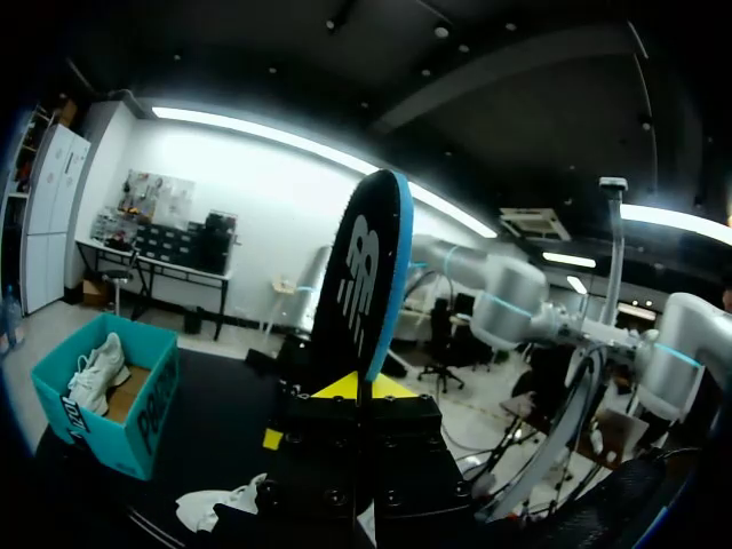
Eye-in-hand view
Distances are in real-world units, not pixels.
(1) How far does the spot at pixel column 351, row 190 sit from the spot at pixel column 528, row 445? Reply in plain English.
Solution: The Euclidean distance from the spot at pixel column 528, row 445 to the spot at pixel column 351, row 190 measures 379 centimeters.
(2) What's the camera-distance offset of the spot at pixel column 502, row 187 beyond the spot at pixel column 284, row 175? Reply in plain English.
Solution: Compared with the spot at pixel column 284, row 175, the spot at pixel column 502, row 187 is farther from the lens by 78 centimeters.
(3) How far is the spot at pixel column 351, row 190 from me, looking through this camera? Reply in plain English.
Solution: The depth at the spot at pixel column 351, row 190 is 323 centimeters.
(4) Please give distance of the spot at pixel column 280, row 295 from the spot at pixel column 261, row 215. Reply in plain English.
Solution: The real-world distance between the spot at pixel column 280, row 295 and the spot at pixel column 261, row 215 is approximately 103 centimeters.
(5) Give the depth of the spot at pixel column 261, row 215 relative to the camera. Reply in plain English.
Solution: The spot at pixel column 261, row 215 appears at a camera distance of 270 centimeters.
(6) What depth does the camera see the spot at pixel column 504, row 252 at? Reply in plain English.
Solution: As far as I can tell, the spot at pixel column 504, row 252 is 480 centimeters from the camera.
